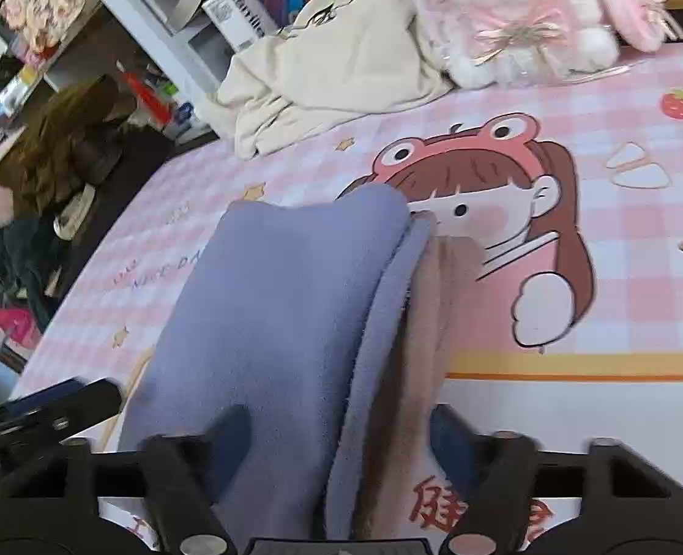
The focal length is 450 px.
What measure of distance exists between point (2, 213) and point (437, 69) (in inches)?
31.46

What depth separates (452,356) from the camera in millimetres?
226

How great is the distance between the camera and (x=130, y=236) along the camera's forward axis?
0.598m

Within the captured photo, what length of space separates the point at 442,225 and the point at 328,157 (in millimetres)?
179

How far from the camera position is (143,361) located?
1.228 feet

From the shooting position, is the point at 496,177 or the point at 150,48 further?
the point at 150,48

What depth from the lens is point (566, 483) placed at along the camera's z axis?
74mm

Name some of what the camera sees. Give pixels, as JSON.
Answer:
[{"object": "garment", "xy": [278, 314]}]

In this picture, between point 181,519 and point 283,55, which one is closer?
point 181,519

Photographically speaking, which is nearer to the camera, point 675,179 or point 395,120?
point 675,179

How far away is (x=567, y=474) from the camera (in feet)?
0.243

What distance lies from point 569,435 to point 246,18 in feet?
1.788

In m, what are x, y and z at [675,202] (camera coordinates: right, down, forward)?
(0.189, -0.046, 0.207)

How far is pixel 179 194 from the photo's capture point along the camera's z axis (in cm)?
59.2

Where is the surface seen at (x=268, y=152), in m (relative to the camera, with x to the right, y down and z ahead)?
(-0.083, -0.144, 0.508)

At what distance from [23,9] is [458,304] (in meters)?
0.766

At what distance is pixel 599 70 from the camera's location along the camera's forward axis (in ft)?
1.015

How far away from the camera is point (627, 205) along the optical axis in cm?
22.4
